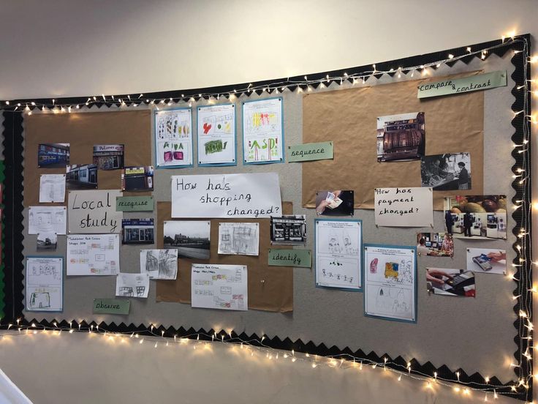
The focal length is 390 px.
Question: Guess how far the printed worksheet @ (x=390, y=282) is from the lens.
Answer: Roughly 169.0 centimetres.

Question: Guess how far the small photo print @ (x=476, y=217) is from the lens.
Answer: Roughly 156.4 centimetres.

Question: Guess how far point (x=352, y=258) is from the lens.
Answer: Roughly 174.3 centimetres.

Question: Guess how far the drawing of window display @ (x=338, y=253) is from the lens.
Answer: Roughly 176.2 centimetres.

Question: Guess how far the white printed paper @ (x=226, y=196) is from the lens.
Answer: Roughly 191.4 centimetres.

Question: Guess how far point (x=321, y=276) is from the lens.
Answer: Roughly 178.8 centimetres.

